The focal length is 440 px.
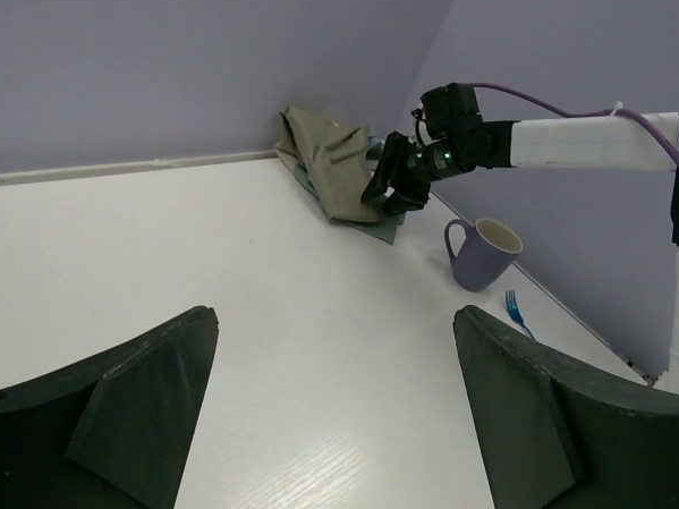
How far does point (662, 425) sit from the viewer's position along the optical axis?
0.159ft

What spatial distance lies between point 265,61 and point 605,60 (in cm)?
54.4

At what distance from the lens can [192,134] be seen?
0.72m

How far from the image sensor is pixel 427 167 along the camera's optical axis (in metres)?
0.63

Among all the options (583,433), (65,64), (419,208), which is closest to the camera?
(583,433)

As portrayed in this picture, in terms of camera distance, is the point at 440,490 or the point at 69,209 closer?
the point at 440,490

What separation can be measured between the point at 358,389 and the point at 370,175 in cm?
43.4

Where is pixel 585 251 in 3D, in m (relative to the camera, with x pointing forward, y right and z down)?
(0.786, 0.445, -0.006)

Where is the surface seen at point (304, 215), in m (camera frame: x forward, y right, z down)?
(0.722, -0.057, -0.062)

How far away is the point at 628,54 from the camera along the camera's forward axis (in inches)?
26.40

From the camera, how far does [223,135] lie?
0.77 m

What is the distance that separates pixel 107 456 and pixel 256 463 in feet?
1.20

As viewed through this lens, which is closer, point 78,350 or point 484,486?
point 78,350

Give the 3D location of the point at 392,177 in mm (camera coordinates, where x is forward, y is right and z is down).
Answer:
(675, 81, -117)

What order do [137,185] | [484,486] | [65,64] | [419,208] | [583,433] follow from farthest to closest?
[419,208] > [137,185] > [65,64] > [484,486] > [583,433]

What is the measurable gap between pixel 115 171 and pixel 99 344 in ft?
1.03

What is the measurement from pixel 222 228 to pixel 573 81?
0.62 meters

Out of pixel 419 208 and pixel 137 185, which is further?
pixel 419 208

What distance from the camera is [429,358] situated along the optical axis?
1.905ft

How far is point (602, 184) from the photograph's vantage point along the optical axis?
2.423 feet

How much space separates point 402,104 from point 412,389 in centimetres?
69.5

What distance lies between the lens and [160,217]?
61.3 cm

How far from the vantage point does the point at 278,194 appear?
743mm
